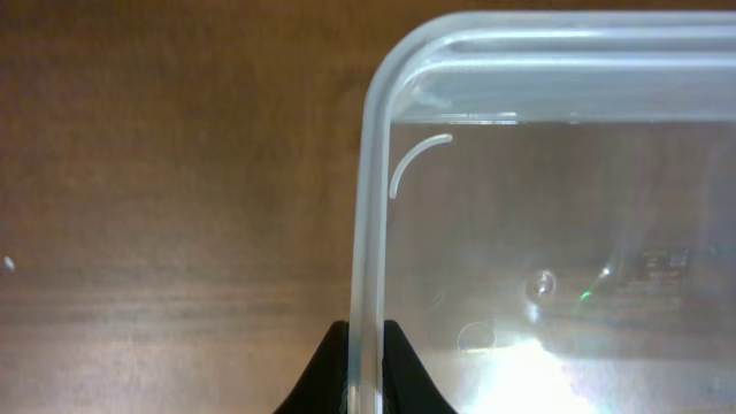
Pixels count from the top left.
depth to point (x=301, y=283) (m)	0.205
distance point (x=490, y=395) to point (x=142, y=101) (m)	0.250
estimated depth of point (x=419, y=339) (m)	0.213
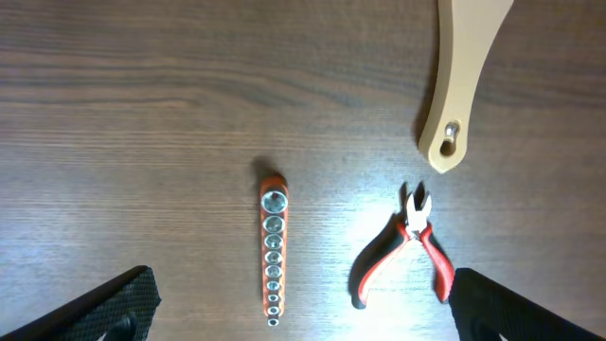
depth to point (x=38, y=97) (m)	0.181
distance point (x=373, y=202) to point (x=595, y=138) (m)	0.158
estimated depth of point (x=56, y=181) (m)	0.202
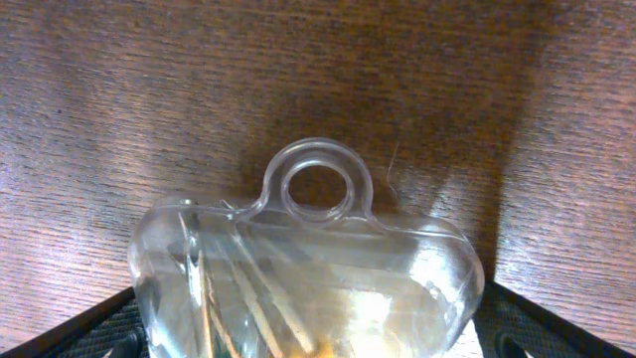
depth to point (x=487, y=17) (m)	0.064
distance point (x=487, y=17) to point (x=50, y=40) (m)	0.097
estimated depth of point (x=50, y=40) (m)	0.075
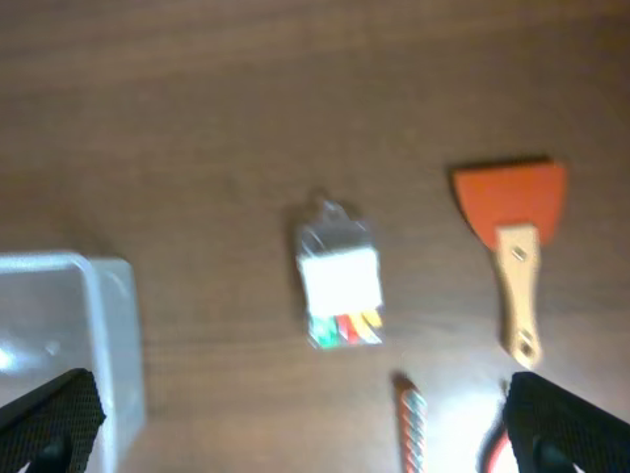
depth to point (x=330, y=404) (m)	0.406
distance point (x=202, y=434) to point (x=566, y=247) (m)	0.388
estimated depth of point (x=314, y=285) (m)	0.366
